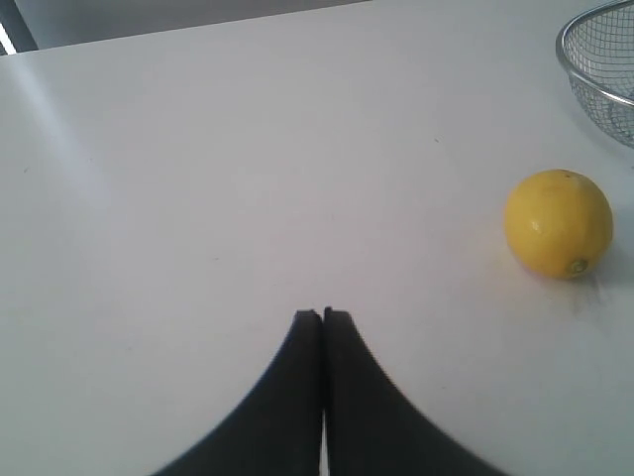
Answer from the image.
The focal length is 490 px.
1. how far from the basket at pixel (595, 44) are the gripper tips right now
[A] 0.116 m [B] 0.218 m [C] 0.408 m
C
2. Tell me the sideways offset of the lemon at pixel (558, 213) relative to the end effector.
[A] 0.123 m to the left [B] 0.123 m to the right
B
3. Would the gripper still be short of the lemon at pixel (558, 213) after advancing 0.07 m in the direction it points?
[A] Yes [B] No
A
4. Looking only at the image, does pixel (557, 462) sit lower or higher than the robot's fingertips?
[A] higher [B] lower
B
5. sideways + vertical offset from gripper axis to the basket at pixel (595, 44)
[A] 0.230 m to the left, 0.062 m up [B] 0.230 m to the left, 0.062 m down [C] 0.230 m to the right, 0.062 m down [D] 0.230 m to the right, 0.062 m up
D
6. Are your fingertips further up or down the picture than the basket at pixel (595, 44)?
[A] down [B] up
A
